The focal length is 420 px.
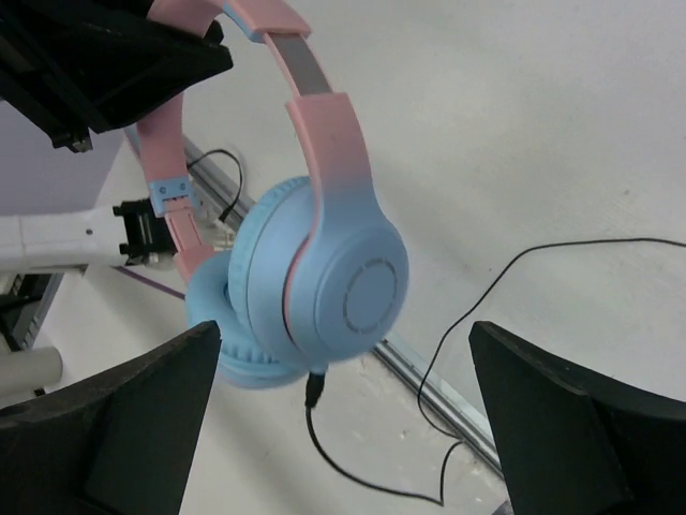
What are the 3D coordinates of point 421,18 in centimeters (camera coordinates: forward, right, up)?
(49.5, 8.7, 28.6)

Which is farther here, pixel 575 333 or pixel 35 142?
pixel 35 142

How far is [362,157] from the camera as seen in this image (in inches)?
6.41

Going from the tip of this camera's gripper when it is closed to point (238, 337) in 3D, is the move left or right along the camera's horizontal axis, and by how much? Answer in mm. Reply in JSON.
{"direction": "left", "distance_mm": 50}

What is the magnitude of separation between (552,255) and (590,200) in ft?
0.211

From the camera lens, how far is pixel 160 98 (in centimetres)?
23.7

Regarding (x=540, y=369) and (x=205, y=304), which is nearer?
(x=540, y=369)

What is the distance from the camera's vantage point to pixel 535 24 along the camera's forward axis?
1.432ft

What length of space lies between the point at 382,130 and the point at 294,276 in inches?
16.08

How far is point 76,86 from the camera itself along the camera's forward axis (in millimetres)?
198

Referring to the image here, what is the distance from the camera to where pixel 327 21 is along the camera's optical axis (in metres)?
0.557

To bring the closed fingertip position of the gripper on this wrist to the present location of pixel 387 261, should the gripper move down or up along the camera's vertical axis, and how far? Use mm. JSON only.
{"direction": "up", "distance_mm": 23}

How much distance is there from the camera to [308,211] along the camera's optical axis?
0.158 m

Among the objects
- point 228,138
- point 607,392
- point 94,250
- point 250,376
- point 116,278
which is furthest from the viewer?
point 116,278

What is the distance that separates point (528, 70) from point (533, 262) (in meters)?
0.202

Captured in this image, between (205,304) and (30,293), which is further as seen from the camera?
(30,293)

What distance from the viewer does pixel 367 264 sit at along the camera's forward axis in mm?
163

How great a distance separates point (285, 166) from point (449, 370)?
34.5 cm

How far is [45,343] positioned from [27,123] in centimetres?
49.1

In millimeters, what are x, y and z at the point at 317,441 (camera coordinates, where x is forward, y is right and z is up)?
(557, -40, -240)

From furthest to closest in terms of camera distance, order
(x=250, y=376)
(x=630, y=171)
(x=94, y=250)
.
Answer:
1. (x=94, y=250)
2. (x=630, y=171)
3. (x=250, y=376)

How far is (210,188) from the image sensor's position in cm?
65.4

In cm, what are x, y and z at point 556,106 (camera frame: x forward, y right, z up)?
(42.7, 21.3, 15.7)

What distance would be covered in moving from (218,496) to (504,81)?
701 millimetres

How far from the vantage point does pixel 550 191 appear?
1.411 ft

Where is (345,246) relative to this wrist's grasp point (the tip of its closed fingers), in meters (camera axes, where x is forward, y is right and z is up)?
(0.005, 0.001, 0.028)

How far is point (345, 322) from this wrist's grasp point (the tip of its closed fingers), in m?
0.014
